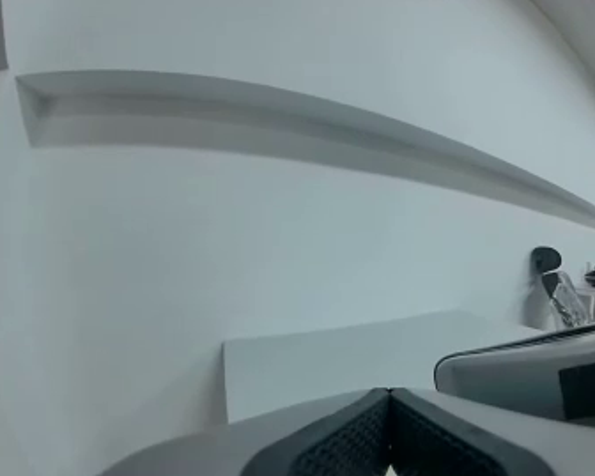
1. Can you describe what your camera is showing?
The view shows a pale wall with a long recess that looks curved, a plain white panel below it, a grey and black object and some dark-topped items at the right, and dark textured gripper fingers at the bottom.
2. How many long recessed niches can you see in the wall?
There is one long recessed niche in the wall.
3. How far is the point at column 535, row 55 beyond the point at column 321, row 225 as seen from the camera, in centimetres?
Approximately 23.4 centimetres.
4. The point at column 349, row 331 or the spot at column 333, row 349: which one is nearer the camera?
The spot at column 333, row 349.
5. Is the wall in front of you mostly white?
Yes, the wall is mostly white or very pale grey.
